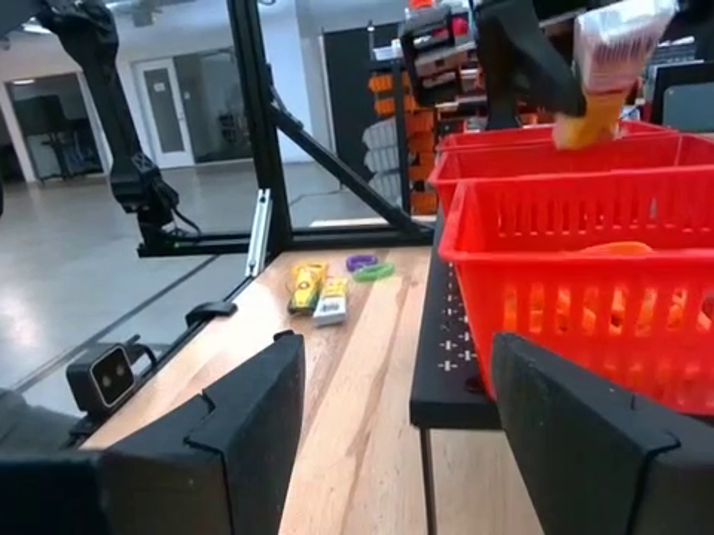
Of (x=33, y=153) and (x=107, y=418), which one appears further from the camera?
(x=33, y=153)

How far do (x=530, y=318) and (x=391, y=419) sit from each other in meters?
0.258

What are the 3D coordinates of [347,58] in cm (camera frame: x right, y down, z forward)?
(-7.0, -150.7, 350.6)

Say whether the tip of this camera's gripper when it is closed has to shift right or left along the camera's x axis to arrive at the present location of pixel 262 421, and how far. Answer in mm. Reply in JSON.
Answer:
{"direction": "left", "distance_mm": 23}

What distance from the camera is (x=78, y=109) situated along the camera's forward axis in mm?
4454

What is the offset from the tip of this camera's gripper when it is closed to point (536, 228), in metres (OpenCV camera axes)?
(0.079, -0.038, 0.132)

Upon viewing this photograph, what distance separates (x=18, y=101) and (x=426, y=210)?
12.791ft

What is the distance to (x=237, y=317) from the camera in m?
0.610

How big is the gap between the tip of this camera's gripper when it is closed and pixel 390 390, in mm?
334

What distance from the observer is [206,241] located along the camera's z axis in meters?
0.935

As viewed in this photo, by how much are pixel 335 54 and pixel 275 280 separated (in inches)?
126.68

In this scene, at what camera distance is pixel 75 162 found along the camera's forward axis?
4.576 metres

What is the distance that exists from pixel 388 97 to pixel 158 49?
100.89 inches

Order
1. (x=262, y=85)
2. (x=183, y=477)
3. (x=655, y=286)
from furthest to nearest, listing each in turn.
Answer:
(x=262, y=85), (x=655, y=286), (x=183, y=477)

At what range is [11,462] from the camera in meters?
0.035

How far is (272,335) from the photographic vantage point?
0.555 m

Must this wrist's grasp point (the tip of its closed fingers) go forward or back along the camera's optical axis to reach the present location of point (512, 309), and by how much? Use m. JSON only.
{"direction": "forward", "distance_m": 0.051}

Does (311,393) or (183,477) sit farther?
(311,393)

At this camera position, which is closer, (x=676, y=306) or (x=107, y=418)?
(x=676, y=306)

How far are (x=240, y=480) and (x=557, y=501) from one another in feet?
0.171

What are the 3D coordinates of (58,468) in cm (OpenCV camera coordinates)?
(-2.2, 1.5, 3.6)

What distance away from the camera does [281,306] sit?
0.625 m

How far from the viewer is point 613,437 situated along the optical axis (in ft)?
0.213

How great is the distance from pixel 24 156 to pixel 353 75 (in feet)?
10.683

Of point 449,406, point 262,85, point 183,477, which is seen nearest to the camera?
point 183,477

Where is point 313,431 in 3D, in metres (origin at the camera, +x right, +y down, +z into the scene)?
(-0.035, 0.132, 0.389)

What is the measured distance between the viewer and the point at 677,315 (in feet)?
0.492
